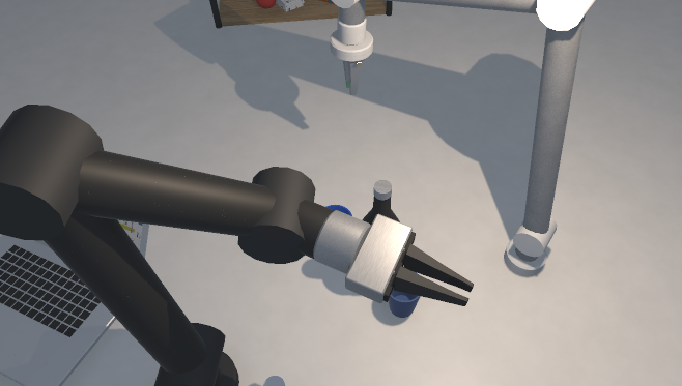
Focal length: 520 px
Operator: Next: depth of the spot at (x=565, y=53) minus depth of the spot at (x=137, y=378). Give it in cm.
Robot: -26.0
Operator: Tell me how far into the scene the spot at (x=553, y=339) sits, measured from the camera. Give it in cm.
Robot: 99.2
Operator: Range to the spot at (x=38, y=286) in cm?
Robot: 109.1
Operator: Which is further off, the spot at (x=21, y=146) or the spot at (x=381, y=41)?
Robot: spot at (x=381, y=41)
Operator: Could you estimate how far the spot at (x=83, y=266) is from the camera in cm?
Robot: 58.6
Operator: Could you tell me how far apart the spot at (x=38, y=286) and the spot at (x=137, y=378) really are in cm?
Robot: 30.4
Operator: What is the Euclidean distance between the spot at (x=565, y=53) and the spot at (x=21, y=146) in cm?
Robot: 66.9
